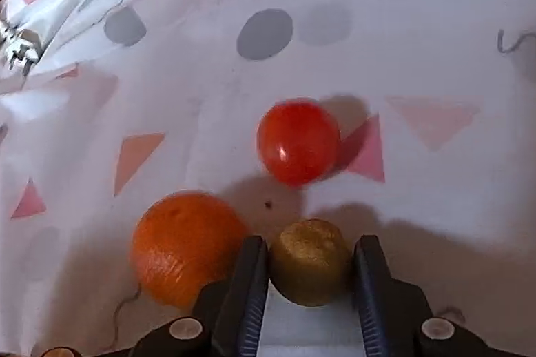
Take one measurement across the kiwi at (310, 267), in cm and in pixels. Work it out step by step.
Real size ≈ 2.5 cm
Edges: (310, 218), (310, 307)
Apparent size = 307 - 218 = 89 px
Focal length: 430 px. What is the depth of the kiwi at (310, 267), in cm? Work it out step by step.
Depth = focal length × real size / apparent size = 430 × 2.5 / 89 = 12.1 cm
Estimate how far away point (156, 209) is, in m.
0.128
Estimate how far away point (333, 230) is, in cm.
11.8
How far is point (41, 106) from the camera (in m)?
0.238
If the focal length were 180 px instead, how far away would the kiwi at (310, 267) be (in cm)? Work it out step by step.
Depth = focal length × real size / apparent size = 180 × 2.5 / 89 = 5.1 cm
